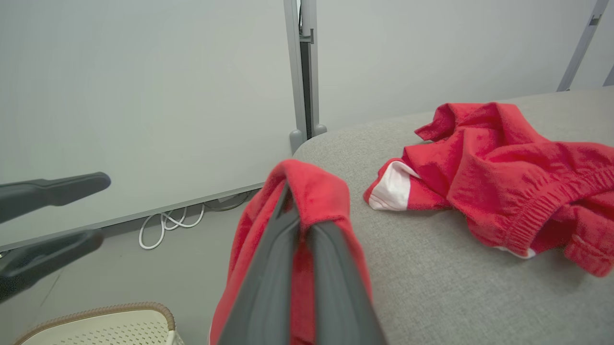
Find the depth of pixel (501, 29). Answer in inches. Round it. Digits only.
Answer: 28
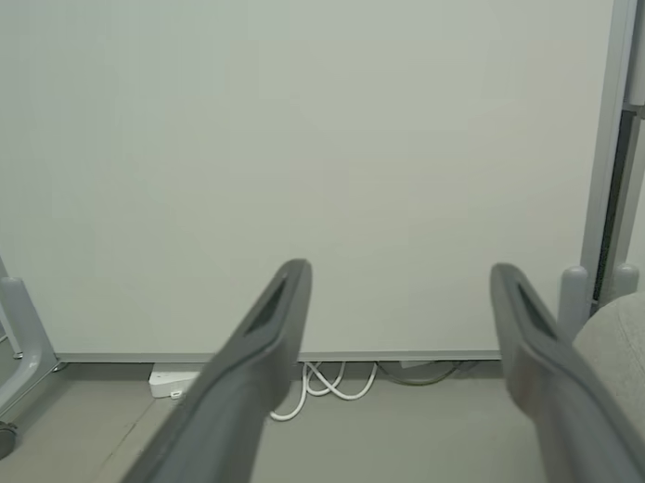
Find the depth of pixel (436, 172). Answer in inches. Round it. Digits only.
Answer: 25
